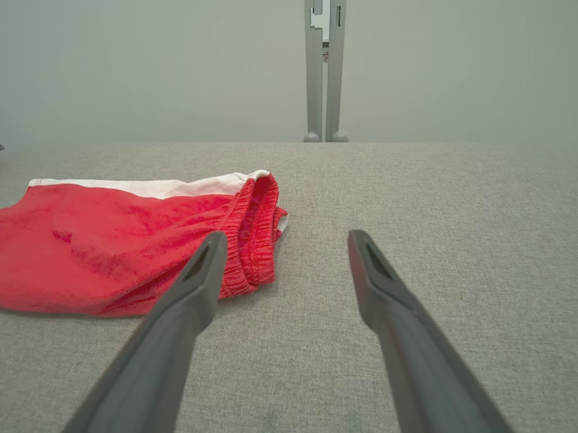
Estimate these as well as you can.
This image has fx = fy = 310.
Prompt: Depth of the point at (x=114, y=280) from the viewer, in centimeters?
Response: 21.1 cm.

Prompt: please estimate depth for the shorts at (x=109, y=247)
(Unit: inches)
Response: 8.8 in.

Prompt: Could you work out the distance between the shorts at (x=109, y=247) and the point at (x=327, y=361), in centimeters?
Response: 17.9 cm.

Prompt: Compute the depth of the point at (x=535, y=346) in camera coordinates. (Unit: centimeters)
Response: 20.4 cm.

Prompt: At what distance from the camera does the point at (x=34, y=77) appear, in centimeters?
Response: 73.6 cm.

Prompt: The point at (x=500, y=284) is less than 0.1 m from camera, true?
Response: No.

